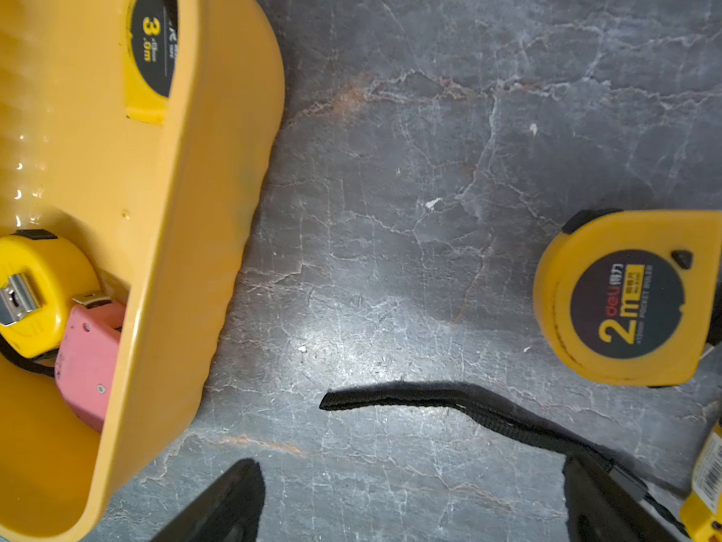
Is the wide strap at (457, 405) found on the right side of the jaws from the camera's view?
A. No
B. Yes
B.
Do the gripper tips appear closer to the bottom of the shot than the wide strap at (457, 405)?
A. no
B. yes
B.
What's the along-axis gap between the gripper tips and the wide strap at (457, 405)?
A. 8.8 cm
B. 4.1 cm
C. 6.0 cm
C.
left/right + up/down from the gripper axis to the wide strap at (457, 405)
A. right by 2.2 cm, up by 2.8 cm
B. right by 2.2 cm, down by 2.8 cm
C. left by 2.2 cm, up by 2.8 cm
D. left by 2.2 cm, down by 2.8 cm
B.
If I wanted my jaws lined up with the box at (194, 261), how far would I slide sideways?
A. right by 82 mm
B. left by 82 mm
B.
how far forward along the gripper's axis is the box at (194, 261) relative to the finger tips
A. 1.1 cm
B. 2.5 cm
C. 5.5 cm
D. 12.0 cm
C.
